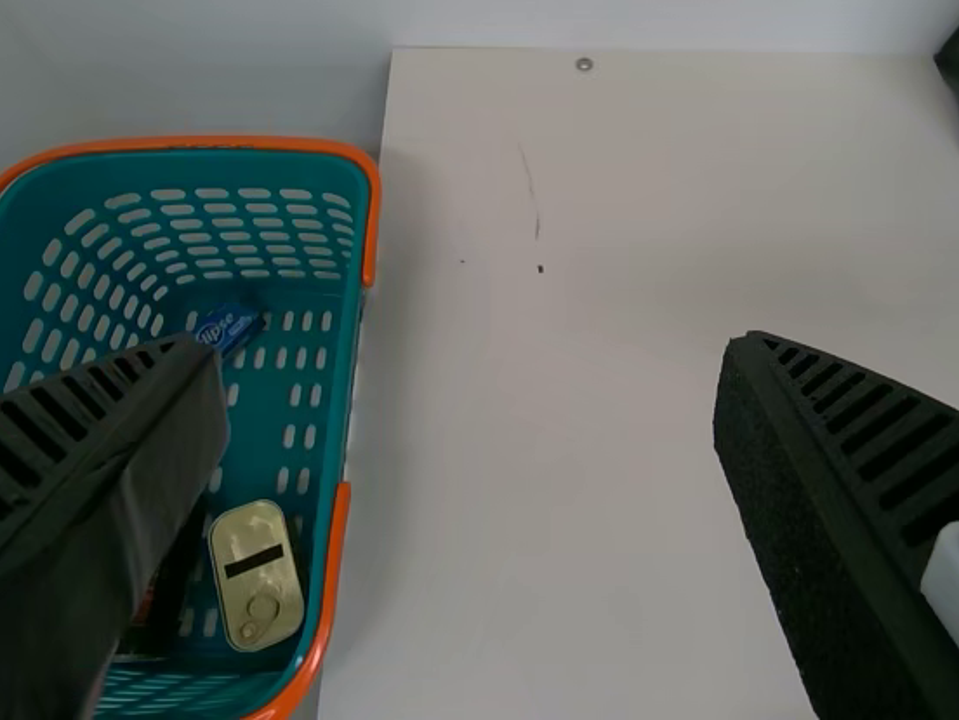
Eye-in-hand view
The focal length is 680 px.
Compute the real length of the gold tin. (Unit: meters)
~0.101 meters.
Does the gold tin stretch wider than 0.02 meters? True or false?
True.
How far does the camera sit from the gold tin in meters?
~0.487 meters.
